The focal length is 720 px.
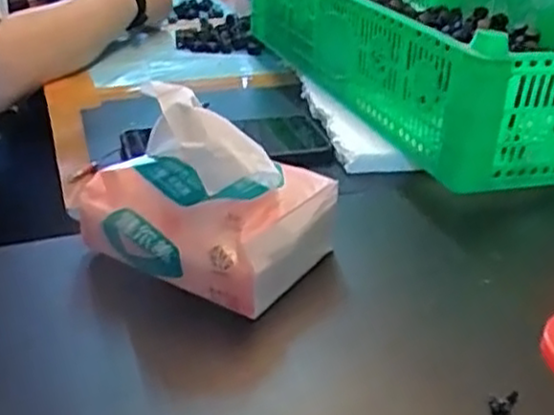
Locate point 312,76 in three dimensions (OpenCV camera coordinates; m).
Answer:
(0.037, -0.136, 0.748)

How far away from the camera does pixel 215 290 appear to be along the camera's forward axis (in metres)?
0.408

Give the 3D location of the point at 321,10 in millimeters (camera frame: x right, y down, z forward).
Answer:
(45, -196, 715)

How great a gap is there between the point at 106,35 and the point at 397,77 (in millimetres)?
443

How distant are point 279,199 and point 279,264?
0.038 meters

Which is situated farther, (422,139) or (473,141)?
(422,139)

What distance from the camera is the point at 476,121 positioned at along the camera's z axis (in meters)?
0.494

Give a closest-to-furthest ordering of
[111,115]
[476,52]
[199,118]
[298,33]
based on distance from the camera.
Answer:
[199,118], [476,52], [111,115], [298,33]

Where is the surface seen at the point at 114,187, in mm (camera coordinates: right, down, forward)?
(-101, -12, 445)

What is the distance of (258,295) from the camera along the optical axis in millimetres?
401

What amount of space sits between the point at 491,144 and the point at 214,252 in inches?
8.90

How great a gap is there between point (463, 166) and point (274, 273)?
18.1 cm

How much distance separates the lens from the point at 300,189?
427mm

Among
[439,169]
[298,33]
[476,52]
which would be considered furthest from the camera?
[298,33]

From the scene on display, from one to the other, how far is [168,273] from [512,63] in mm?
264

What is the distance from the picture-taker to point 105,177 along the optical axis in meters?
0.452

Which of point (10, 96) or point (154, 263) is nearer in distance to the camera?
point (154, 263)

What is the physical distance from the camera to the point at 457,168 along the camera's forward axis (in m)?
0.513

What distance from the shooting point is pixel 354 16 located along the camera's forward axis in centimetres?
64.4

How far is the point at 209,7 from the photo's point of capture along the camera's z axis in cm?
105.2

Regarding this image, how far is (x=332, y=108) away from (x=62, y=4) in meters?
0.354

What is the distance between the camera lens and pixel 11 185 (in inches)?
37.64
